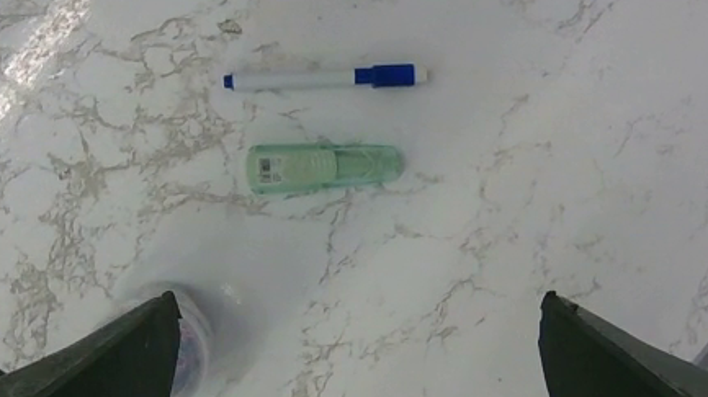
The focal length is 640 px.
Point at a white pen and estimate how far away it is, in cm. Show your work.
Pixel: (398, 75)
Endpoints: (225, 84), (425, 73)
Apparent size = √((425 − 225)² + (84 − 73)²) = 200 px
Physical size ≈ 11.2 cm
Depth = focal length × physical size / apparent size = 640 × 11.2 / 200 = 35.8 cm
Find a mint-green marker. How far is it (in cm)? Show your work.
Pixel: (278, 167)
Endpoints: (247, 169), (403, 169)
Apparent size = 403 − 247 = 156 px
Physical size ≈ 8.7 cm
Depth = focal length × physical size / apparent size = 640 × 8.7 / 156 = 35.7 cm
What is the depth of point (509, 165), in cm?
38.1
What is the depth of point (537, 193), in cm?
38.6
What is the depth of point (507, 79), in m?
0.375
